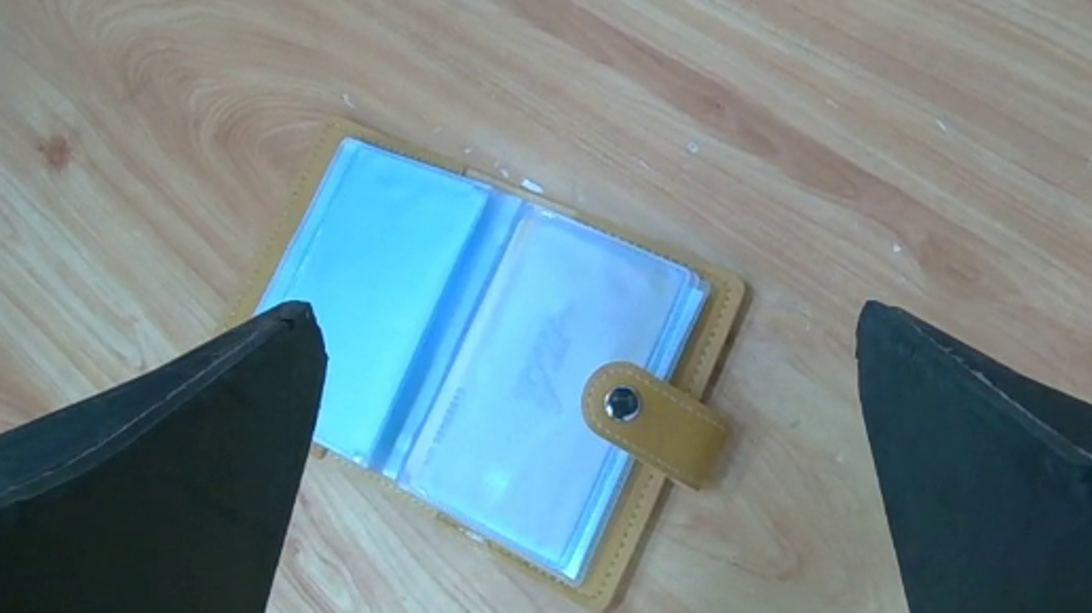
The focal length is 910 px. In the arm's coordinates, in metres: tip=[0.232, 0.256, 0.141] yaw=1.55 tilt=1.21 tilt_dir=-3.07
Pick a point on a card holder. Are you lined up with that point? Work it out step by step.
Card holder: at (495, 307)
Where the gripper would land if lowered vertically: (661, 407)
Offset right in the image ≈ -0.054 m
Offset up in the image ≈ 0.034 m
Image right, in the arm's axes = (cos(yaw), sin(yaw)) = (cos(1.55), sin(1.55)) = (0.021, 1.000)
Image up, in the arm's axes = (-sin(yaw), cos(yaw)) = (-1.000, 0.021)
Move = offset right · image right + offset up · image up = -0.054 · (0.021, 1.000) + 0.034 · (-1.000, 0.021) = (-0.035, -0.053) m
New position = tip + move = (0.232, 0.256) + (-0.035, -0.053) = (0.197, 0.203) m
Length of the move = √((-0.035)² + (-0.053)²) = 0.064 m
Lined up (within 0.02 m)? 0.064 ≥ 0.02, so no
